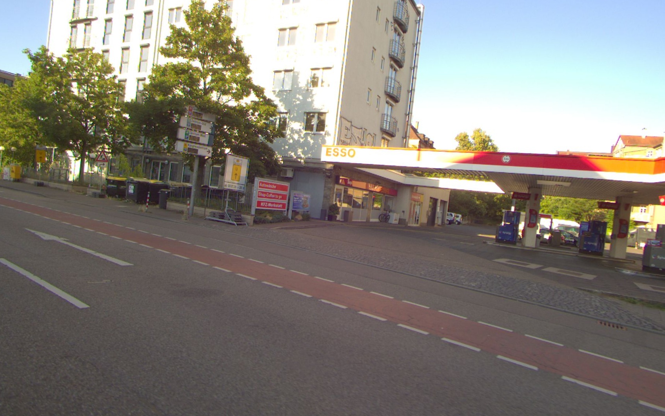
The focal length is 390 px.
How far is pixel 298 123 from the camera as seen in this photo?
2541 centimetres

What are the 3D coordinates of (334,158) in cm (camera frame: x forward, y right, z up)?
(2220, 11, 271)

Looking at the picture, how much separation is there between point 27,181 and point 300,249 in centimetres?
2973

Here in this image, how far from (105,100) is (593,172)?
2931cm

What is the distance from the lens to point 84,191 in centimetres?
2803

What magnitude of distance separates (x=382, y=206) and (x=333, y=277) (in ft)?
77.0

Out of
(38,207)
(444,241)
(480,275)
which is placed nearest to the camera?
(480,275)

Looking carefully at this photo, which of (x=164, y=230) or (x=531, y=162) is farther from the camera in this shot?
(x=531, y=162)

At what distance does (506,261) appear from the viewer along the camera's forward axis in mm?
15504

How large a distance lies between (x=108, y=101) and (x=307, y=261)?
77.8ft

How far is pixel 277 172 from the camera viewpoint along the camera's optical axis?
22.5m

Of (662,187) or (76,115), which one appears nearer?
(662,187)

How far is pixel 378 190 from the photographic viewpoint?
1188 inches

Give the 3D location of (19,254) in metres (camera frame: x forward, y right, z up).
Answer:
(6.85, -5.50, -0.79)

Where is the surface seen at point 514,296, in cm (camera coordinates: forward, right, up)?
(935, 442, -208)

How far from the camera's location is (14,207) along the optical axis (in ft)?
49.0

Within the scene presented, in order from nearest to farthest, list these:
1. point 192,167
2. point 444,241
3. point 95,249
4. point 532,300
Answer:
point 95,249, point 532,300, point 444,241, point 192,167

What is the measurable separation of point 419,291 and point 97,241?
25.4ft

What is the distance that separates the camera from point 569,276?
13474 millimetres

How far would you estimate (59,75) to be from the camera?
2634 centimetres

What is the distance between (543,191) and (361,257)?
1724cm

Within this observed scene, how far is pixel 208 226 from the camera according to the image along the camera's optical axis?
16.2 meters
